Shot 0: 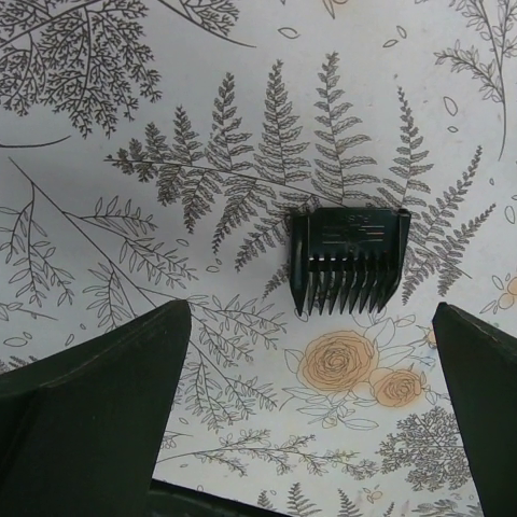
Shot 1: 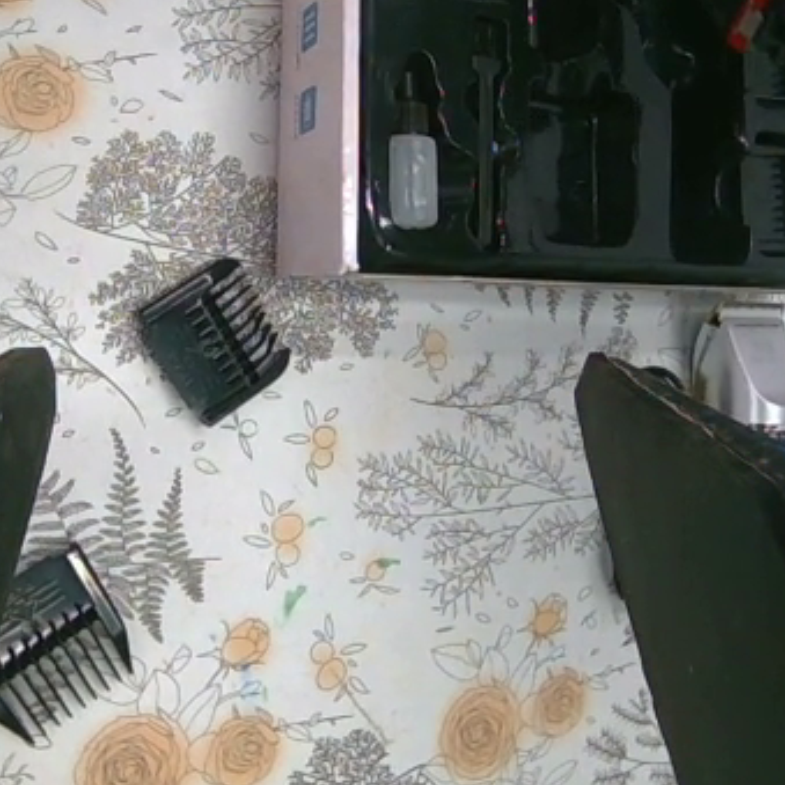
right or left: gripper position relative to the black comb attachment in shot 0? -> Left
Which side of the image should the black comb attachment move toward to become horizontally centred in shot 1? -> Right
